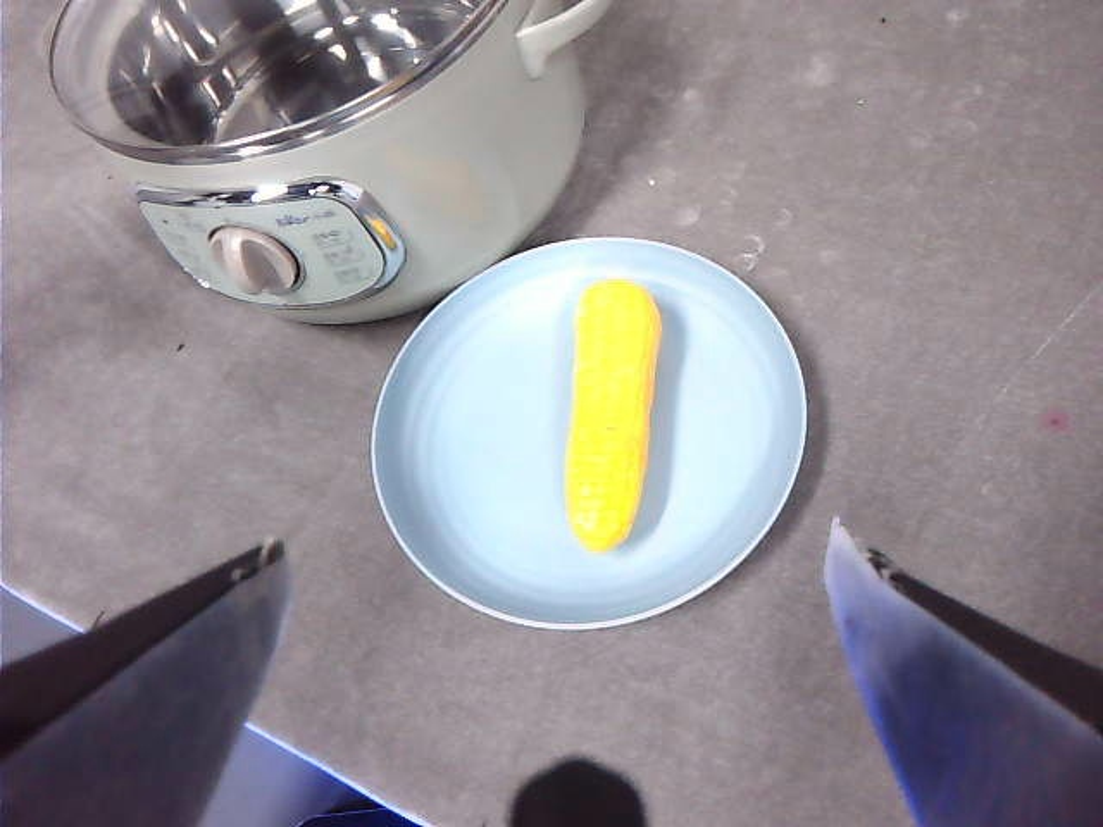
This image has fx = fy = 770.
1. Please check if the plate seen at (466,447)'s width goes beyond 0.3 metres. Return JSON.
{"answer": false}
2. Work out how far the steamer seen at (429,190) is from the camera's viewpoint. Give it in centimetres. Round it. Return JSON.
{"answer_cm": 35}
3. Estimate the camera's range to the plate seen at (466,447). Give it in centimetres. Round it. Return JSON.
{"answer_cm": 38}
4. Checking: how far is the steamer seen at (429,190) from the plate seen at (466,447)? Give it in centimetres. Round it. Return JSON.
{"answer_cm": 12}
